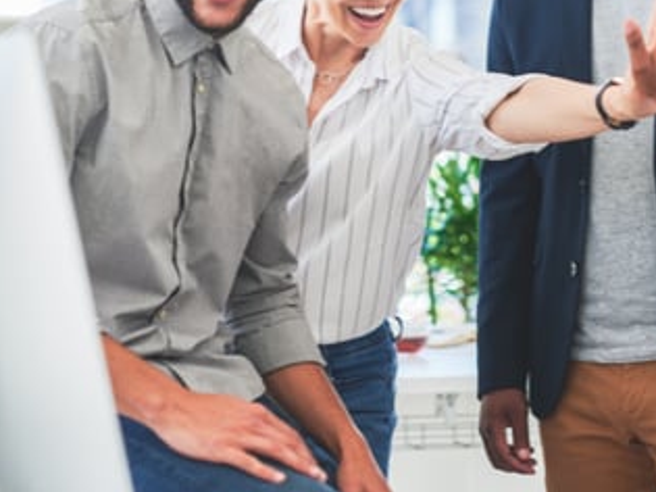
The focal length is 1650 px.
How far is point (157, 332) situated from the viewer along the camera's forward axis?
6.07 feet

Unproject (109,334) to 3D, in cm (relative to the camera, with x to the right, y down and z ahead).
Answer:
(-23, 9, 181)

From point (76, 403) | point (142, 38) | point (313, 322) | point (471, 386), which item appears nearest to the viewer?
point (76, 403)

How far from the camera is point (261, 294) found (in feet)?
6.74

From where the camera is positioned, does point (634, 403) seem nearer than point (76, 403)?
No

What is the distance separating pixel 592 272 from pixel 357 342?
0.37m

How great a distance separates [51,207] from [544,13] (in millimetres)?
1640

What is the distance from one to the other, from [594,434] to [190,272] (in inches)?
34.1

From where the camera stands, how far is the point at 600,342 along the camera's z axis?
2481 mm

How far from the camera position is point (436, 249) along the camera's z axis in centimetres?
442

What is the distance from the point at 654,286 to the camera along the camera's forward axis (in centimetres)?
244

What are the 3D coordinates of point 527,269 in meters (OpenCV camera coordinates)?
(0.31, 0.04, 2.59)

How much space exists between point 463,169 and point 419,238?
199 cm

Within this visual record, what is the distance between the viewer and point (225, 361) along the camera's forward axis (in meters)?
1.93

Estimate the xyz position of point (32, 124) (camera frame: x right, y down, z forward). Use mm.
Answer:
(-181, -75, 1027)

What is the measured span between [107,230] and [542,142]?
0.76 meters

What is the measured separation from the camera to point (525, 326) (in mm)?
2600

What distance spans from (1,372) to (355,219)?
1310 mm

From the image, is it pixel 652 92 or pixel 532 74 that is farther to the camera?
pixel 532 74

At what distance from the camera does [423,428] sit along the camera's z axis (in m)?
3.61

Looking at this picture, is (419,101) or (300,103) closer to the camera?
(300,103)

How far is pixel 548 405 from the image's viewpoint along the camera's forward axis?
253cm

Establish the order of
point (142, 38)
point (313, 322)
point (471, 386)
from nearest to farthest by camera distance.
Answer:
point (142, 38)
point (313, 322)
point (471, 386)
